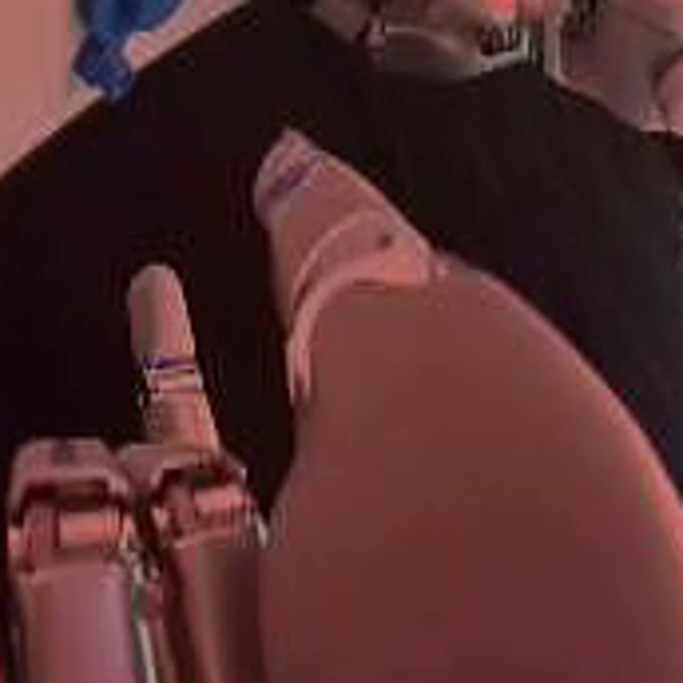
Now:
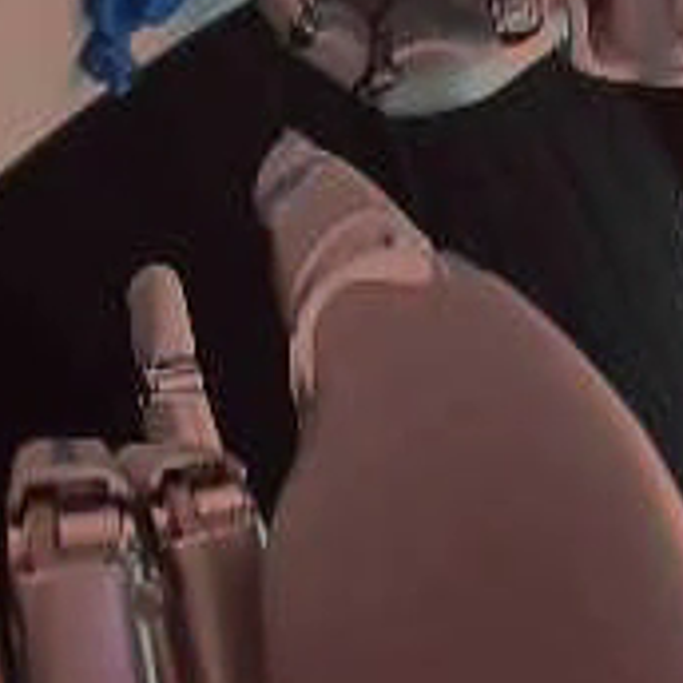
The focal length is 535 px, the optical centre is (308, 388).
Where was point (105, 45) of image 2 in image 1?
[99, 51]
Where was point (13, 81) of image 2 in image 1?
[8, 88]
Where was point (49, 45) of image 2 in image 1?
[44, 52]
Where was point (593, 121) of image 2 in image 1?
[592, 118]
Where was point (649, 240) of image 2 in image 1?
[649, 237]
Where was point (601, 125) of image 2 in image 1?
[600, 122]
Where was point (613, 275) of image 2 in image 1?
[613, 273]
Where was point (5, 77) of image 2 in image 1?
[0, 84]
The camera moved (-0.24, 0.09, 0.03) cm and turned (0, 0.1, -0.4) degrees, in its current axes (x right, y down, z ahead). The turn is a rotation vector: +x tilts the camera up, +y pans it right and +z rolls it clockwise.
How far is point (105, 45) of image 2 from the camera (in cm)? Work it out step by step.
Same point in image 1: (99, 51)
Lens distortion: too large to triangulate
Estimated depth ≈ 19.7 cm
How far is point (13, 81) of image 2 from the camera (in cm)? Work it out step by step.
Same point in image 1: (8, 88)
Lens distortion: too large to triangulate
Estimated depth ≈ 17.1 cm
